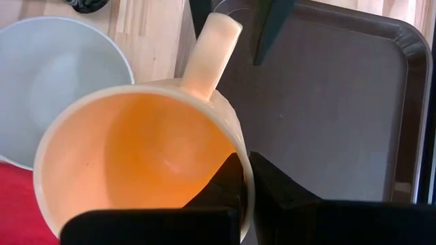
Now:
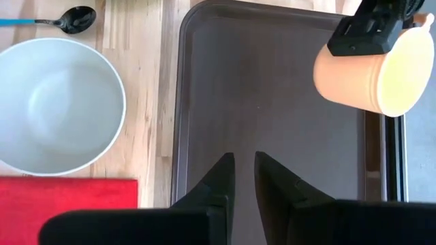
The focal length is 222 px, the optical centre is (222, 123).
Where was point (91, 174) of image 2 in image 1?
hidden
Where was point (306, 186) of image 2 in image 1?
on the gripper
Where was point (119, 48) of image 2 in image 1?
[134, 34]
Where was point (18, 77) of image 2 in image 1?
[19, 57]
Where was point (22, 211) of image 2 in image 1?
[15, 203]
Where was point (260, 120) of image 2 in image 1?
[281, 130]
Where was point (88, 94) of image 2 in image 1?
[95, 82]
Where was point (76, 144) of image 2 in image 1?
hidden
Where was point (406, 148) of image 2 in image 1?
out of view
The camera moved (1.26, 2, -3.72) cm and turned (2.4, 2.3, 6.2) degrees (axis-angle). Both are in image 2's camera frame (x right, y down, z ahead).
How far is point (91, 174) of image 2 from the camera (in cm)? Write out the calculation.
Same point in image 1: hidden, so can't triangulate
Depth: about 32.8 cm
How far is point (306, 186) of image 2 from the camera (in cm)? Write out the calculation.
Same point in image 1: it moves with the camera, so can't triangulate
Depth: about 6.8 cm
